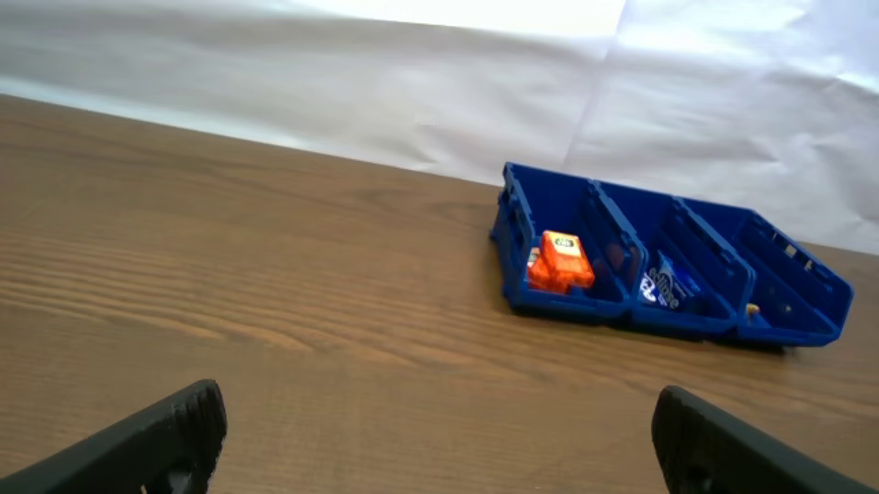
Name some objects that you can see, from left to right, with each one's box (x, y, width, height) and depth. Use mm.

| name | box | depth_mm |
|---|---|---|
| blue plastic bin | [492, 163, 152, 158] | 505 |
| orange box | [527, 247, 42, 47] | 399 |
| orange box | [540, 231, 55, 57] | 403 |
| blue plastic bin | [600, 183, 154, 155] | 512 |
| dark blue snack package | [639, 251, 68, 63] | 443 |
| blue plastic bin | [685, 199, 168, 147] | 418 |

